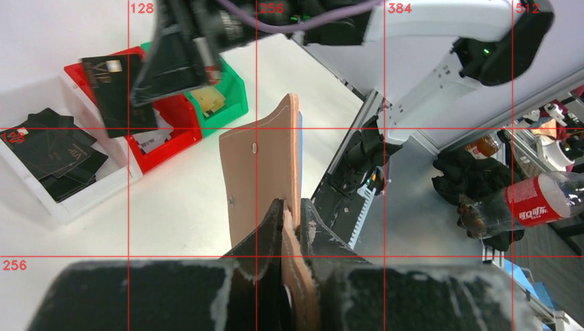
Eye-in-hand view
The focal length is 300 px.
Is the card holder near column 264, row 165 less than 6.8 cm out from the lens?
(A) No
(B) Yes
A

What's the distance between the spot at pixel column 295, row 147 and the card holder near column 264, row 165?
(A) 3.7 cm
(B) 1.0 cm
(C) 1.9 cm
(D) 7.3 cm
A

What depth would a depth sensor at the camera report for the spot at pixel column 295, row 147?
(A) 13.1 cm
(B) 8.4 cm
A

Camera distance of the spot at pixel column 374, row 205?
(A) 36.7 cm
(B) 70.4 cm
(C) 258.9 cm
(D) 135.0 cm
B

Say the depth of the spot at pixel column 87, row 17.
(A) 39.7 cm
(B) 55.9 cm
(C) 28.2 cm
B

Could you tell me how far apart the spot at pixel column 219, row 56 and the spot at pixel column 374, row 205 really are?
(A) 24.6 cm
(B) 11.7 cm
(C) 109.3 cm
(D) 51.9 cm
D

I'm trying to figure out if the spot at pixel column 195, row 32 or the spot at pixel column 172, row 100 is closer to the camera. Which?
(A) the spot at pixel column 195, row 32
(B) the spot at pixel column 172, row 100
A

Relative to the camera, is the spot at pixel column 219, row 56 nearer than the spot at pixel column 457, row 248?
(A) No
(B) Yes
B

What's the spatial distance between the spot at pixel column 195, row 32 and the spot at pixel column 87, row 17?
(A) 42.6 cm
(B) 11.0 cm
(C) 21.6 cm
A

